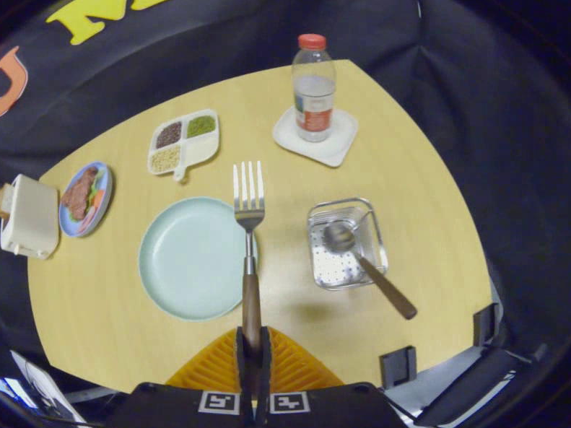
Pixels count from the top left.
Q: Under 30 inches from the camera, the plate @ 188,261?
A: Yep.
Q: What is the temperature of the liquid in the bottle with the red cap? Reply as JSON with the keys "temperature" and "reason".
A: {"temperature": null, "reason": "The photo can't show how warm or cold the liquid is, so I can't tell."}
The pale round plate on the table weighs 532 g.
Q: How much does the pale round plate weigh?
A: The pale round plate weighs 532 g.
Q: Camera-to-point at 437,299 range? Report lengths in inches. A rough figure will do.
A: 11 inches.
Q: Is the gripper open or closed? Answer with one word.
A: Closed
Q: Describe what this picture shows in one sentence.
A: A gripper holds a fork with a dark handle over a light wooden table set with a pale round plate, a bottle on a white dish, a sectioned dish of small foods, a clear container with a spoon, and a plate of food.
